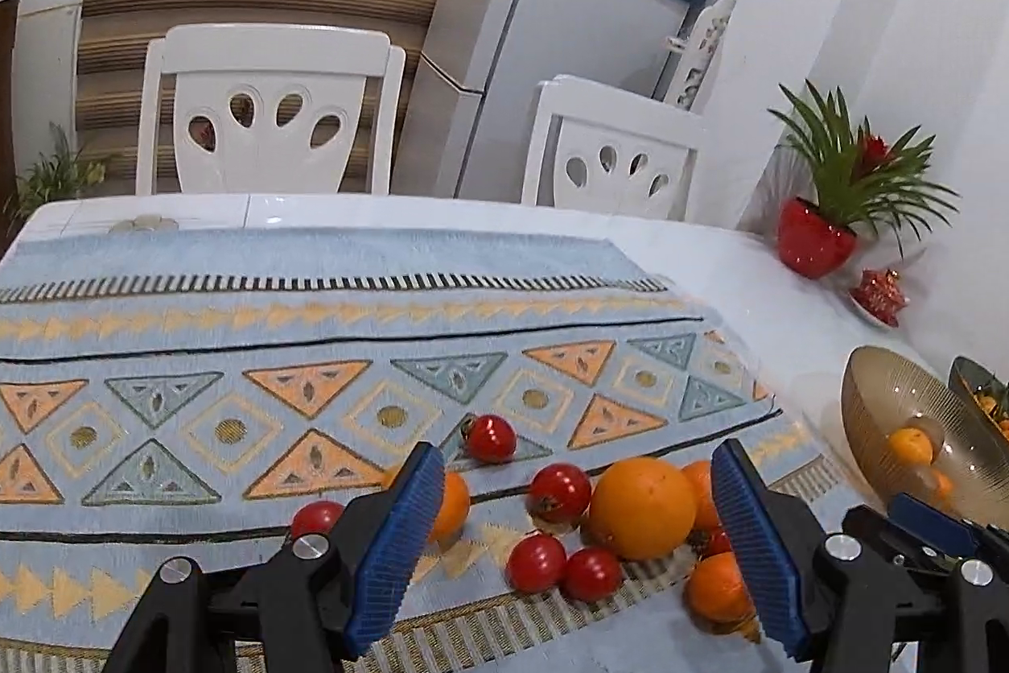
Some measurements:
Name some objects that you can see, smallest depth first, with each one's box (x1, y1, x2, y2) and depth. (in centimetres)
- red cherry tomato: [290, 500, 344, 540], 19.3 cm
- red cherry tomato: [505, 534, 567, 594], 21.9 cm
- red cherry tomato: [562, 547, 623, 602], 22.3 cm
- orange fruit: [429, 472, 471, 543], 22.4 cm
- orange fruit: [685, 552, 754, 624], 22.9 cm
- orange fruit: [586, 458, 698, 560], 23.7 cm
- red cherry tomato: [527, 463, 592, 523], 25.4 cm
- orange fruit: [682, 460, 722, 531], 27.4 cm
- red cherry tomato: [461, 415, 517, 464], 27.5 cm
- orange fruit: [888, 427, 934, 465], 41.1 cm
- white chair: [136, 24, 405, 195], 51.0 cm
- red potted plant: [770, 81, 958, 279], 73.7 cm
- red decorative ornament: [850, 270, 908, 328], 74.7 cm
- white chair: [522, 76, 704, 219], 77.7 cm
- red decorative ornament: [777, 198, 857, 279], 79.0 cm

